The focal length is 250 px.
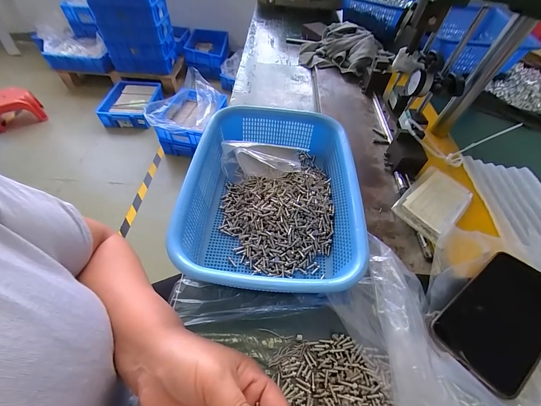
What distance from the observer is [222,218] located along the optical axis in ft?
1.14

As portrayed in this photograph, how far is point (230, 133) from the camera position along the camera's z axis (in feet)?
1.40

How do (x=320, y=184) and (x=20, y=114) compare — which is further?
(x=20, y=114)

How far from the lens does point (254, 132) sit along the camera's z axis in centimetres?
42.5

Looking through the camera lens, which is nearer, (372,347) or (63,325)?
(63,325)

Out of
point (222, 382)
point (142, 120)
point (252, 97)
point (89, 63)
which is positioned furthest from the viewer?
point (89, 63)

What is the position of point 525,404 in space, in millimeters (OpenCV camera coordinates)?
(222, 176, 216)

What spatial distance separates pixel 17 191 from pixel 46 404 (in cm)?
16.8

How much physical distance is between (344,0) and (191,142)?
0.95m

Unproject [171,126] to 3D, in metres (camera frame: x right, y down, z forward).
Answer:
(-0.523, -0.408, 1.316)

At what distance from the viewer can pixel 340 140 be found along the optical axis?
1.194 ft

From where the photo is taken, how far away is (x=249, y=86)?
580 millimetres

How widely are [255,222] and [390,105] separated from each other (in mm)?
402

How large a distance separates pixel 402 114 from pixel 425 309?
1.127 ft

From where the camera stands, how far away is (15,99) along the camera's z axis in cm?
161.6

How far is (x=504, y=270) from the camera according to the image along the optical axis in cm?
29.4

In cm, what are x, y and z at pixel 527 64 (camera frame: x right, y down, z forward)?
(66.9, -36.0, 64.5)

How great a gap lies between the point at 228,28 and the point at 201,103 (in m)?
0.87

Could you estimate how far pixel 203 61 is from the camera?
2.01 m

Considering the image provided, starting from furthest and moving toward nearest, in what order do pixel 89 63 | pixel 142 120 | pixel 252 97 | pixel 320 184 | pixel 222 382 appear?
pixel 89 63
pixel 142 120
pixel 252 97
pixel 320 184
pixel 222 382

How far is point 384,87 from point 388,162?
0.21 meters

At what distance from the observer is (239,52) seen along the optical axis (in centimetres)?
175.9

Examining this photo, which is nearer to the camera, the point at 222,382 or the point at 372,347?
the point at 222,382
